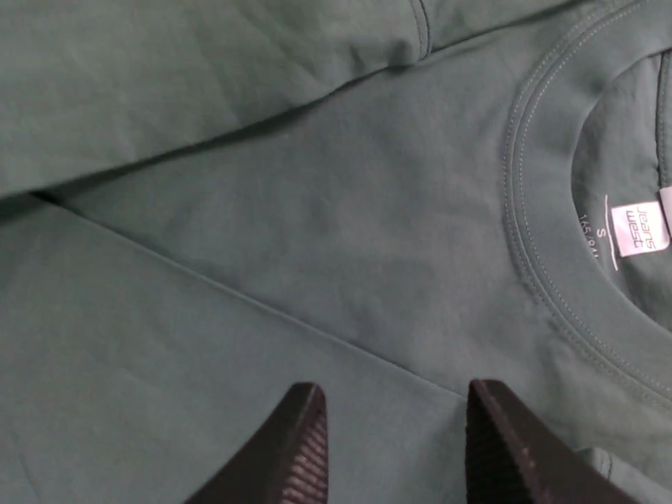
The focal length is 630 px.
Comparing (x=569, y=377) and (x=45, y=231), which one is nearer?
(x=569, y=377)

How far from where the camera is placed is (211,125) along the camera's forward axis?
0.895 ft

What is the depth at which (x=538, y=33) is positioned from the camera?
270 millimetres

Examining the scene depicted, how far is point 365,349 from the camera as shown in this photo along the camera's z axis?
25.2cm

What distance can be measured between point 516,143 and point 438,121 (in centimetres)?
3.4

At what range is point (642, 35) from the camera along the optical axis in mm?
260

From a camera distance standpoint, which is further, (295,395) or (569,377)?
(569,377)

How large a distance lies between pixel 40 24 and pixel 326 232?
156 millimetres

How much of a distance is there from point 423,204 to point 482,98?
0.053 meters

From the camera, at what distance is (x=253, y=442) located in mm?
92

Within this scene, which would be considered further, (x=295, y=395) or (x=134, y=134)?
(x=134, y=134)

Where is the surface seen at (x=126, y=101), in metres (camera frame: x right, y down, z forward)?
(-0.088, -0.064, 0.277)

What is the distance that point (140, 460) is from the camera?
0.250 metres

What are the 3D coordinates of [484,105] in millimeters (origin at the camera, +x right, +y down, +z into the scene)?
(63, -62, 266)

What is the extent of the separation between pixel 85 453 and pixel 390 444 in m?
0.118

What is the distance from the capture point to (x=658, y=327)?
23.8 centimetres

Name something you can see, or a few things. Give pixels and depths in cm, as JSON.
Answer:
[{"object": "ribbed collar", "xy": [545, 279], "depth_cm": 24.8}, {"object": "white label", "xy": [639, 227], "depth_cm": 24.9}]

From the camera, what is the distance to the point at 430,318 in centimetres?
25.1
